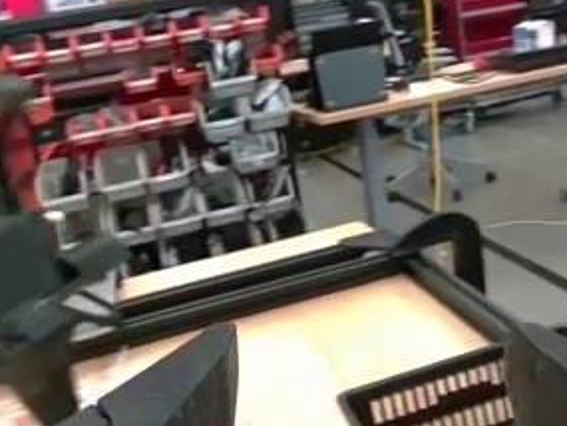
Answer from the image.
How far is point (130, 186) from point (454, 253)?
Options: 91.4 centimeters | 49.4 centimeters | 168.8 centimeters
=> 168.8 centimeters
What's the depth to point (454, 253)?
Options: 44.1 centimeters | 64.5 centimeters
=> 64.5 centimeters
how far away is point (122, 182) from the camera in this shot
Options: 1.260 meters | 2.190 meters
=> 2.190 meters
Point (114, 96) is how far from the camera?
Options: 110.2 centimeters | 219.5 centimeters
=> 219.5 centimeters
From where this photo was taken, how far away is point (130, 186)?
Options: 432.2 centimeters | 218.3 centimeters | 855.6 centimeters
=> 218.3 centimeters
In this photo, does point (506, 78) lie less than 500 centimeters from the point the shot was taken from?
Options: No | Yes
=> Yes
